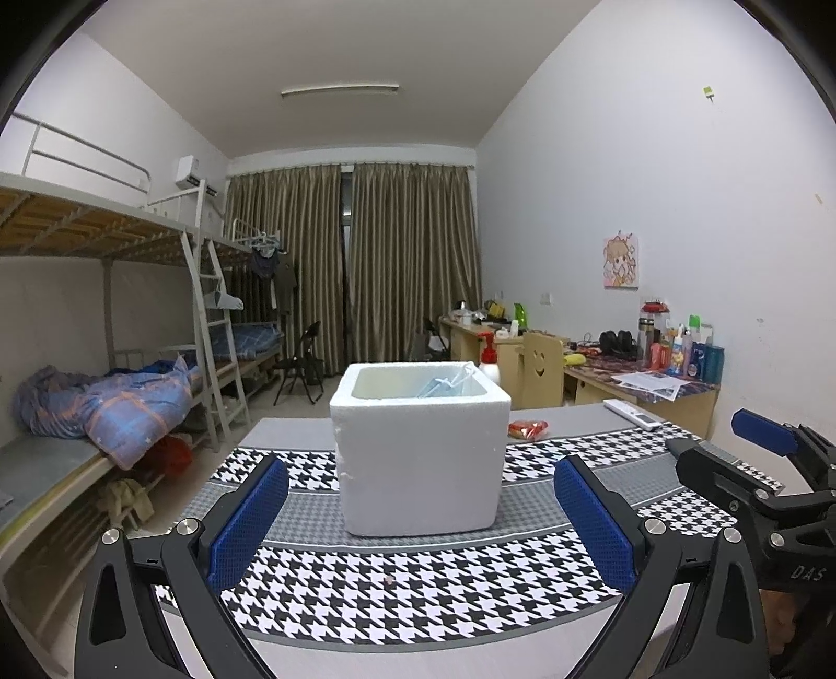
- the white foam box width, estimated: 17 centimeters
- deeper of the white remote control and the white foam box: the white remote control
